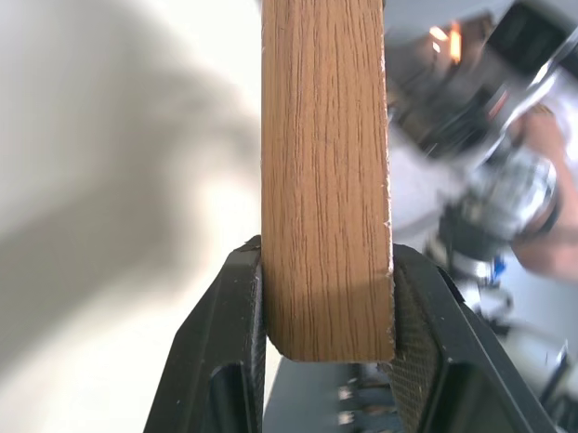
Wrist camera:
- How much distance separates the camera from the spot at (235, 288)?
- 7.2 cm
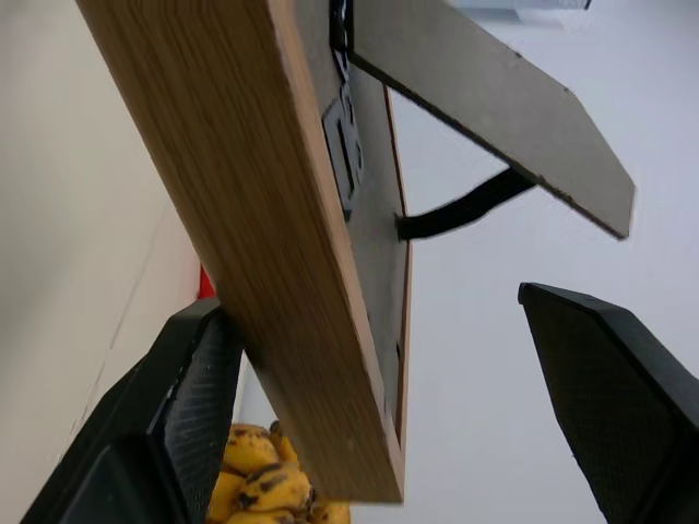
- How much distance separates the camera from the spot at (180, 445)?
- 6.3 cm
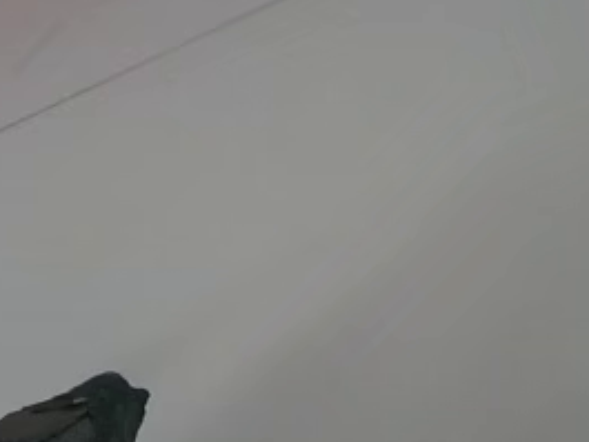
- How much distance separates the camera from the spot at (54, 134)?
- 22.9 cm
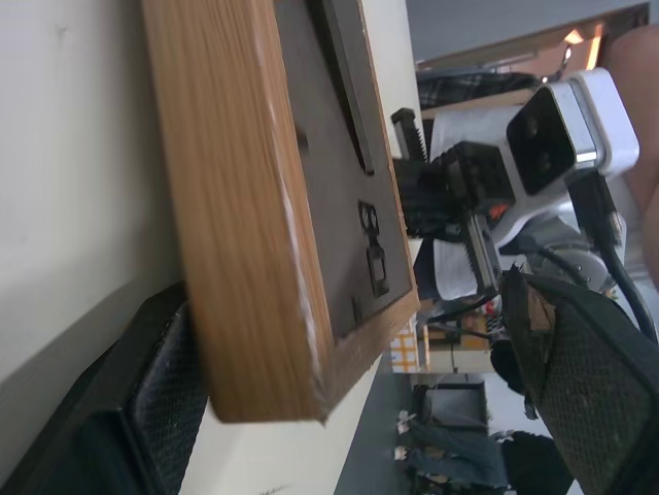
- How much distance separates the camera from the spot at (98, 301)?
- 7.6 cm
